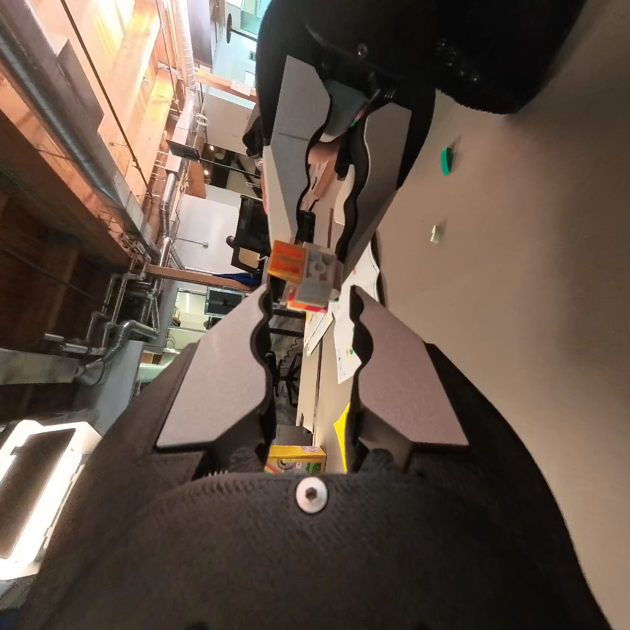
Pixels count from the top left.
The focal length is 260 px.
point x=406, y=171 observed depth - 14.6 cm
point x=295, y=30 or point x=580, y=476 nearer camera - point x=295, y=30
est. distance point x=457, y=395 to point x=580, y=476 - 13.7 cm
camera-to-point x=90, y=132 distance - 266.9 cm
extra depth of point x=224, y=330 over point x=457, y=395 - 2.4 cm
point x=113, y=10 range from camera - 407.9 cm
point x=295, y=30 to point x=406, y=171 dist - 8.2 cm
